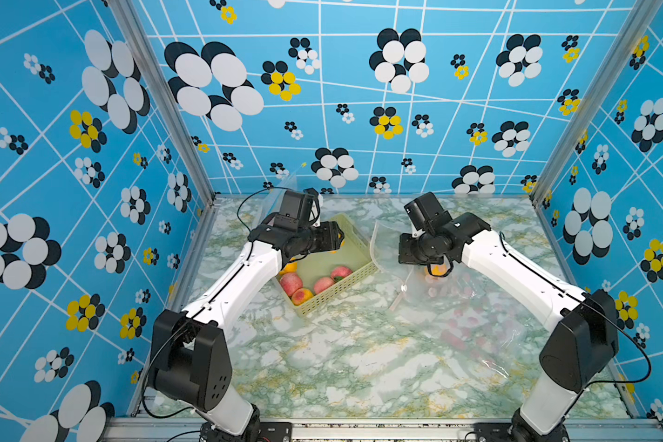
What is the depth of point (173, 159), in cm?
104.2
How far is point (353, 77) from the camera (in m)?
0.941
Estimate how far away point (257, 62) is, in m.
0.910
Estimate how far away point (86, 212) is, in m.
0.709
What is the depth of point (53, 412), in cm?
63.8
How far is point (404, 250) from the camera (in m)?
0.761
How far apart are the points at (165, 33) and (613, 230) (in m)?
1.257
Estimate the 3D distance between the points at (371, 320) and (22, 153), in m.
0.801
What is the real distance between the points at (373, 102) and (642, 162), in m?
0.694
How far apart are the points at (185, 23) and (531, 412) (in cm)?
112.8
